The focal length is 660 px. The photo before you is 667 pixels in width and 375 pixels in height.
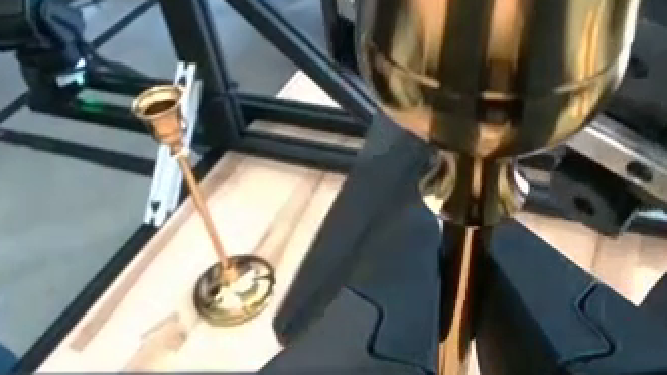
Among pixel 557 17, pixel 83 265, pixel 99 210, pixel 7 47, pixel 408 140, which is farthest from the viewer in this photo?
pixel 99 210

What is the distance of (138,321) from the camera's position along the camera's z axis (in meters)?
0.547

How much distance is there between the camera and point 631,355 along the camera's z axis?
5.9cm

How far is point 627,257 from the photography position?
505 mm

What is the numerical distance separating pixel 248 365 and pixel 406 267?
1.442 feet

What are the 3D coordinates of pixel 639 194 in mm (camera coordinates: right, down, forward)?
(72, 2, 148)

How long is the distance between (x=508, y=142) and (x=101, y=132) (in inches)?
90.70

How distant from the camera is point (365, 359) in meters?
0.061

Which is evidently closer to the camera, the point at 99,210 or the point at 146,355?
the point at 146,355

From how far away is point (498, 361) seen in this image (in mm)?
82

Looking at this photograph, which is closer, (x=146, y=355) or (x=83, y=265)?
(x=146, y=355)

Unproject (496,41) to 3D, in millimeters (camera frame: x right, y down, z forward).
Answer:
(17, -15, 66)

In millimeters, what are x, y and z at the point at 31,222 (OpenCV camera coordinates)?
(-844, 94, 1953)

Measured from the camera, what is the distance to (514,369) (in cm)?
7.6

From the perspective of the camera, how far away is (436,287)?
76 millimetres

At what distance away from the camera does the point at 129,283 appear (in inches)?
22.73

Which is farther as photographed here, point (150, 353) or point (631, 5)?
point (150, 353)

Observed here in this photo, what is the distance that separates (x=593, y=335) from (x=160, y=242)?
0.574 m

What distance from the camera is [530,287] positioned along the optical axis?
0.075 m

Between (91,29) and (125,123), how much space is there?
7.655ft

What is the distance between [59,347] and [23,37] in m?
0.354

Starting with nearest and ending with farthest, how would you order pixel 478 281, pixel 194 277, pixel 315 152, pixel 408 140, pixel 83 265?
pixel 478 281 → pixel 408 140 → pixel 194 277 → pixel 315 152 → pixel 83 265

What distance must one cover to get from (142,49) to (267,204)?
2.202m
